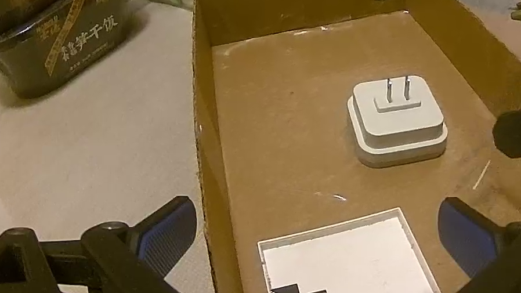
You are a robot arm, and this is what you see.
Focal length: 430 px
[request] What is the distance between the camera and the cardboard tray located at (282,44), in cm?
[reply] roughly 41.1cm
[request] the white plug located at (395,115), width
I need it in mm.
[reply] roughly 61mm
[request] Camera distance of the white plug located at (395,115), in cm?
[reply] roughly 28.6cm
